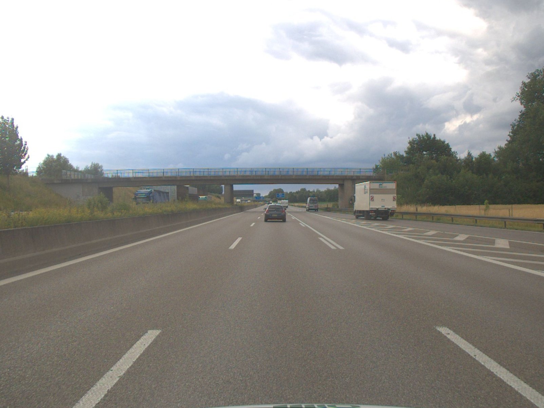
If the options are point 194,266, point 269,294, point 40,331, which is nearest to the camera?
point 40,331

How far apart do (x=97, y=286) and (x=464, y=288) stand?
6724mm

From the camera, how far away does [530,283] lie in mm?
10562

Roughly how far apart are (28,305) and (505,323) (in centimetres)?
678

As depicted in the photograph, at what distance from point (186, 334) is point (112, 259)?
905 centimetres

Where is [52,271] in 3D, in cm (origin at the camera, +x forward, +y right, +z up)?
(1268, -501, -146)

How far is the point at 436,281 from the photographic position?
10889 millimetres

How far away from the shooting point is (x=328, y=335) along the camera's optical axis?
6.35 metres

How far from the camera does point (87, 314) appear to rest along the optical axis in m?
7.68

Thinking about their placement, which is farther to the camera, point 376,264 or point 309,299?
point 376,264

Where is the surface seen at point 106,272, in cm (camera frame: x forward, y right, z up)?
(1244, -371, -146)

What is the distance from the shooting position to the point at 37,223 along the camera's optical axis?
14.9 metres

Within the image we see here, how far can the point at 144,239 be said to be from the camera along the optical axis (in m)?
23.6

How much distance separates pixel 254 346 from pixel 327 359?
0.94m

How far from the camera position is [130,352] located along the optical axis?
18.9ft

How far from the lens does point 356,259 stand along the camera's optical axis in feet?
49.9

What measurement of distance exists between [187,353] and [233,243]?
15.2 meters

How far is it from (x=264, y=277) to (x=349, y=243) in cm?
1030

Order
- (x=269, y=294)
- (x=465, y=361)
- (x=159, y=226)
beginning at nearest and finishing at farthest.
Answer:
(x=465, y=361), (x=269, y=294), (x=159, y=226)

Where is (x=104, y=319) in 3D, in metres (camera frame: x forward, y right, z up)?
(7.40, -2.23, -1.47)

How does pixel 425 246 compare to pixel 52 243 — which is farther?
pixel 425 246

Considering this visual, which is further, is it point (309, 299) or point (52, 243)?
point (52, 243)

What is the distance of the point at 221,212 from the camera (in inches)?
2413
